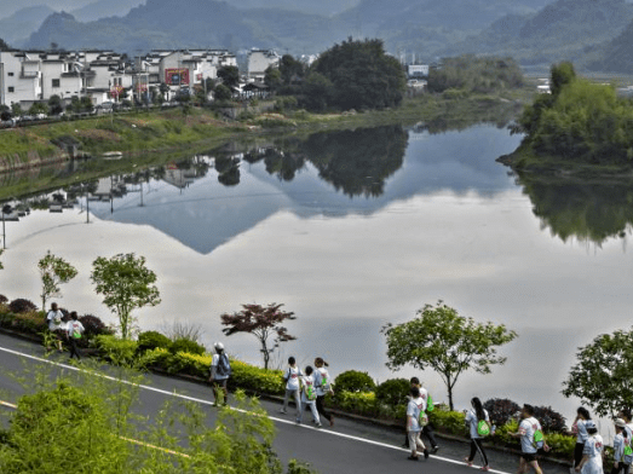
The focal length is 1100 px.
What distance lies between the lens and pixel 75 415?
34.1 ft

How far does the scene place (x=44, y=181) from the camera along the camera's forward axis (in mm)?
71069

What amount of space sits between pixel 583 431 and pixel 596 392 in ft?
11.8

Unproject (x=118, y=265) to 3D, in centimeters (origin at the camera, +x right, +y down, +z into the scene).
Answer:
(-471, 68, 2587)

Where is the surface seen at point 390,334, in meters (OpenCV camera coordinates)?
(1.40, 1.88, 21.68)

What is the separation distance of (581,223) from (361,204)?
39.8 feet

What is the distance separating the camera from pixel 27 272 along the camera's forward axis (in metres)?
39.9

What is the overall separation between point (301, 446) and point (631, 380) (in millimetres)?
5657

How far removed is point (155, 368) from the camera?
21311 mm

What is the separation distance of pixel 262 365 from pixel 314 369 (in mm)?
9596

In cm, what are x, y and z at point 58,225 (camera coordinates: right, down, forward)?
(-1257, -54, 5283)

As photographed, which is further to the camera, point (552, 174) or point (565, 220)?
point (552, 174)

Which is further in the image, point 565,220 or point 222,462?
point 565,220

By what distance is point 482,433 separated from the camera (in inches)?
657

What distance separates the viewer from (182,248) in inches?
1897

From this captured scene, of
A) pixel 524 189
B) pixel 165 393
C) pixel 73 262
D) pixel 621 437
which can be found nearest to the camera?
pixel 621 437

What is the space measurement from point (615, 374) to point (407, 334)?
12.5 feet

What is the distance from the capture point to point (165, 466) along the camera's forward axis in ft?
31.3

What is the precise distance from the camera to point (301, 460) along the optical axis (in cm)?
1672

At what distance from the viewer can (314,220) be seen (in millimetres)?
57255

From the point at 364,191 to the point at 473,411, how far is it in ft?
173

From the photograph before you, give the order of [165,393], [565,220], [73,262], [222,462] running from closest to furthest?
[222,462]
[165,393]
[73,262]
[565,220]

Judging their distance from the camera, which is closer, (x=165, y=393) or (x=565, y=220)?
(x=165, y=393)
